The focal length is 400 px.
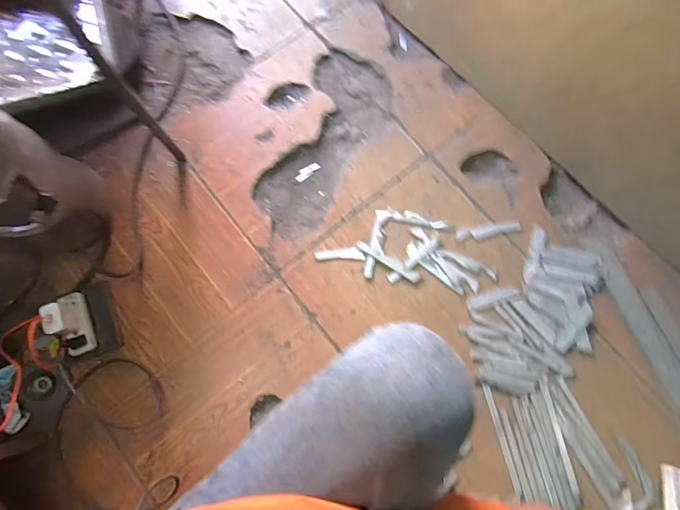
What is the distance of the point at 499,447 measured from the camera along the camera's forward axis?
2.258 ft

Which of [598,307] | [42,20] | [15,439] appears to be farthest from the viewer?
[598,307]

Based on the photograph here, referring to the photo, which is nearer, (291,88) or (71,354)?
(71,354)

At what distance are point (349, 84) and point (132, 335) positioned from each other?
0.650m

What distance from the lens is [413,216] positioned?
0.776 meters

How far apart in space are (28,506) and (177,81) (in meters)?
0.802

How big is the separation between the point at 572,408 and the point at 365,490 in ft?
1.952

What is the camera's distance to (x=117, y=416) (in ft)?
2.246

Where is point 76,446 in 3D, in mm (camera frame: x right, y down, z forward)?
(-465, 339, 702)

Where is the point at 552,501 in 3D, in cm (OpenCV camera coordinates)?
(35.7, 41.5, 66.7)

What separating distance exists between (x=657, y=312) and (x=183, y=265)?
0.889 m

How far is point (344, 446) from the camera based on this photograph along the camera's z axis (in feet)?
0.882

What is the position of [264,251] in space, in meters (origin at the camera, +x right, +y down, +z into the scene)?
(-0.146, -0.006, 0.763)

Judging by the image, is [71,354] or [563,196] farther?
[563,196]

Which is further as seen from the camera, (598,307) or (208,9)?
(208,9)

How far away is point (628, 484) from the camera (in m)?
0.675

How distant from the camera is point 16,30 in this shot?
57.7cm

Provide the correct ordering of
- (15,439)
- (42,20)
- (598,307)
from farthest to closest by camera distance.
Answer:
(598,307)
(15,439)
(42,20)

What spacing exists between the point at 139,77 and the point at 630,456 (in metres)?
1.176

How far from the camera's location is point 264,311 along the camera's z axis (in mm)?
744

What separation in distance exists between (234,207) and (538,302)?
1.986 feet

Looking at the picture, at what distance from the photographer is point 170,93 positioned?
0.826 m

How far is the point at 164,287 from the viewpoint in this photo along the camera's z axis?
74.2 cm
